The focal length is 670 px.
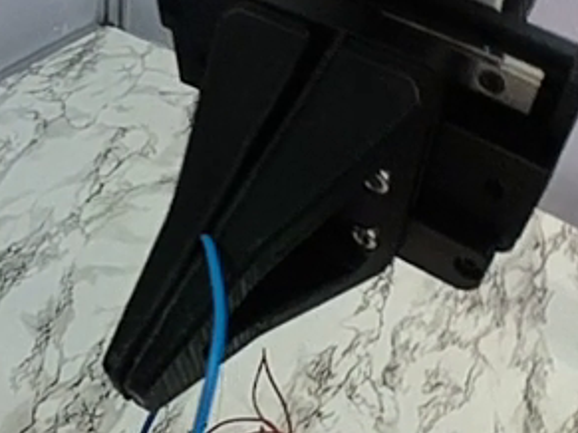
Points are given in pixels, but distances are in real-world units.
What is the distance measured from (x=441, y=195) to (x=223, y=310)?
0.067m

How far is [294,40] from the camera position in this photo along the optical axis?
5.09 inches

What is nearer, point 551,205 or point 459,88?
point 459,88

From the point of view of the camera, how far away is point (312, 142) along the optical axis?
0.123 m

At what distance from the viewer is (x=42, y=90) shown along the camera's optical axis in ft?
2.390

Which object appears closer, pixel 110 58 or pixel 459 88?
pixel 459 88

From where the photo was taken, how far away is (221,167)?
124 mm

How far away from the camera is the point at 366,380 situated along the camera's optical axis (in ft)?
1.679

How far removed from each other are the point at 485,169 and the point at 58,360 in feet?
1.324

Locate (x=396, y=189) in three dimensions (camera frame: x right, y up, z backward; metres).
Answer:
(0.023, 0.006, -0.143)

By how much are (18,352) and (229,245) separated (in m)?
0.409

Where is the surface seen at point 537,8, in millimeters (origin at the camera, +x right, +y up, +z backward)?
(266, 211, -653)

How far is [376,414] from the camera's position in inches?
19.27

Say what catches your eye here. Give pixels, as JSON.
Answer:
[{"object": "blue strand", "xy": [217, 336]}]

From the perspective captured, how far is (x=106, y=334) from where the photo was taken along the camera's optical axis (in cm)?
49.9

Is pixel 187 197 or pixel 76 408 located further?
pixel 76 408

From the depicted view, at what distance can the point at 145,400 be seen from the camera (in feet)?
0.398
